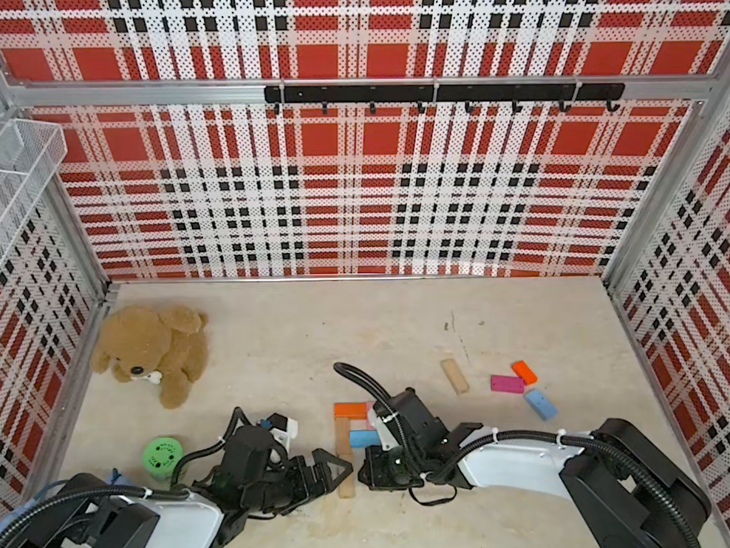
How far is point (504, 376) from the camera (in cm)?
106.8
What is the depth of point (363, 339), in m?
1.134
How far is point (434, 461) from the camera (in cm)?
69.7
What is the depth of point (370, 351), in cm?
111.6
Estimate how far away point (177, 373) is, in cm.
101.5
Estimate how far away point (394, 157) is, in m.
1.044
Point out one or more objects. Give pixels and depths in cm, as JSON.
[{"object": "red-orange building block", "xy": [520, 367], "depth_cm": 107.9}, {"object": "wooden block", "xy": [459, 381], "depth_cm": 105.6}, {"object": "magenta building block", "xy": [496, 381], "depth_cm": 105.3}, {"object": "brown teddy bear", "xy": [167, 348], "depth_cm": 95.7}]
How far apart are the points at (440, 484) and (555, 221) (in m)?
0.724
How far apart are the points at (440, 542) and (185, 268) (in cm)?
81.0
